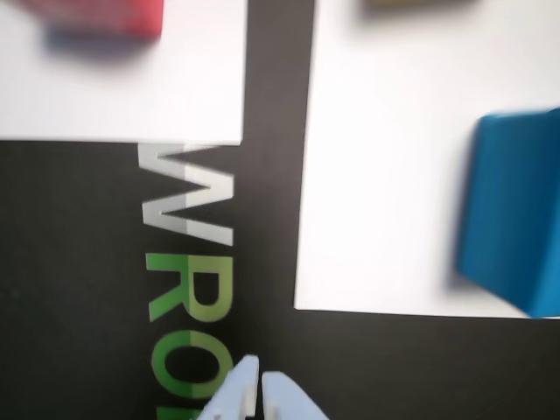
> What's the depth of the spot at (456, 132) in this frame? Answer in a sentence.
Relative to the camera, the spot at (456, 132) sits at a depth of 12.0cm.
> I want to know how far the spot at (175, 147) is from the camera. Answer in a sentence.
The spot at (175, 147) is at a depth of 12.9cm.
> Could you check if the spot at (172, 153) is closer to the camera than 6cm? True or false?
false
> 30cm: is the spot at (459, 104) farther than that from the camera? True or false?
false
> How far off is the spot at (437, 148) from whoever took this picture? Answer in a sentence.
The camera sees the spot at (437, 148) at a depth of 12.1cm.
> In this picture, how far from the camera is the spot at (384, 171)? Answer in a sentence.
The spot at (384, 171) is at a depth of 12.5cm.
